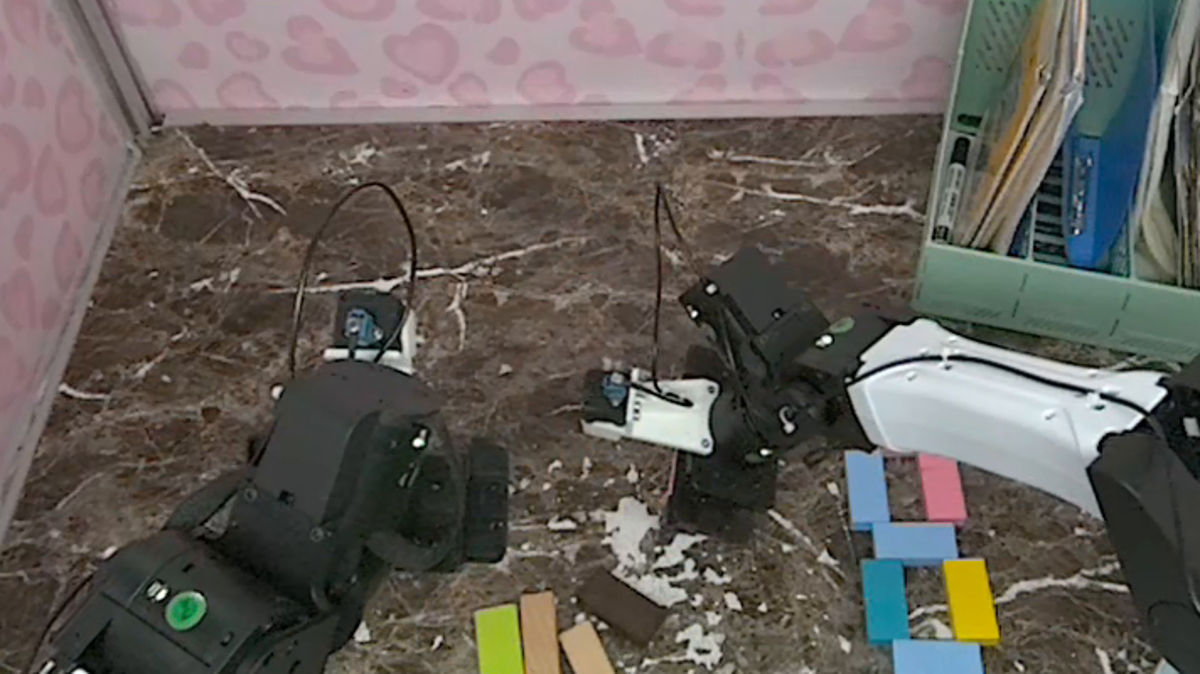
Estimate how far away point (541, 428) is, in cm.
101.8
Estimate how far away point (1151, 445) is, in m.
0.55
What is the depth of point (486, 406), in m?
1.03
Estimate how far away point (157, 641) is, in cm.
48.4
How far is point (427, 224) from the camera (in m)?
1.16
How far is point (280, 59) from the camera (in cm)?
123.1
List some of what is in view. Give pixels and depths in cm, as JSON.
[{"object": "dark brown block", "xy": [604, 595], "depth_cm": 91.5}, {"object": "blue mesh folder", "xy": [1101, 149], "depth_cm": 119.9}]
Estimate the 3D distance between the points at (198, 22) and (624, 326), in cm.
50.5
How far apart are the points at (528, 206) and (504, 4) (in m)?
0.19
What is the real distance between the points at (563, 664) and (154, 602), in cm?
43.8
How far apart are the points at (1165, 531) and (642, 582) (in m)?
0.49
